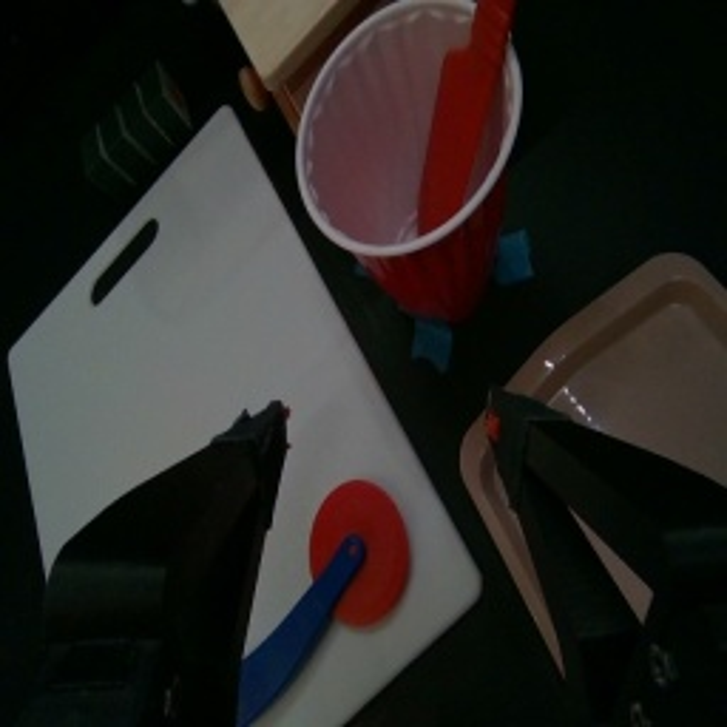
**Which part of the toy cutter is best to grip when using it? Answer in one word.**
Handle

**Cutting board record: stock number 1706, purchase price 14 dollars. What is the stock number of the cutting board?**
1706

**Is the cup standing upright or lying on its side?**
Standing upright

**Give the 3D distance separating the spot at pixel x=438, y=285 and the blue handle @ x=336, y=583. Answer in cm.**
12.4 cm

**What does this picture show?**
A robot gripper is over a dark surface with a white cutting board, a toy cutter with a red disc and blue handle, a red cup holding a red utensil, and a pinkish-tan tray.

